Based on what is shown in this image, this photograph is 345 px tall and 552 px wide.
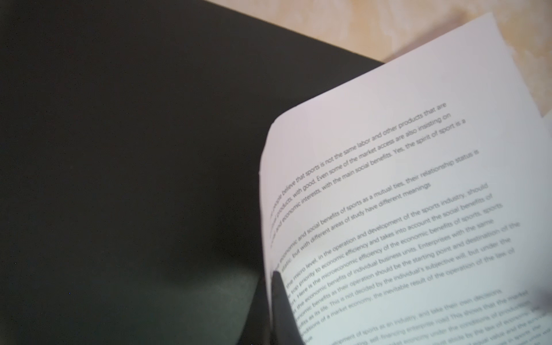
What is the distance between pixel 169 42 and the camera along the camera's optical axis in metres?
0.10

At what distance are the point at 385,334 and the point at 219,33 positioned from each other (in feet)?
0.61

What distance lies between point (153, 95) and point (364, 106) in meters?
0.11

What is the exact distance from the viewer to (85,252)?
98 millimetres

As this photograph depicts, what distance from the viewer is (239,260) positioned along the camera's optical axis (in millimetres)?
112

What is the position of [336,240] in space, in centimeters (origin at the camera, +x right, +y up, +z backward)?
(4.0, -3.8, -11.5)

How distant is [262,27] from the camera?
10.3 centimetres

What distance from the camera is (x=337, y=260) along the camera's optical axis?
0.12 meters

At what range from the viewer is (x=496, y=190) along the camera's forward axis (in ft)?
0.36

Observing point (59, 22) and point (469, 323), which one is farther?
point (469, 323)

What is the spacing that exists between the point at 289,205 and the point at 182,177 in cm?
6.1

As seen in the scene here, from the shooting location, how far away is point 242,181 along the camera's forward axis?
108 mm

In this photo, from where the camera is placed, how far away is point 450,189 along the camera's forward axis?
11.0 cm

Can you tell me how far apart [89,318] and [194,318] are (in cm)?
5.3

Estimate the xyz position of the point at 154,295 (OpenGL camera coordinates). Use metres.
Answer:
(-0.063, -0.063, -0.106)
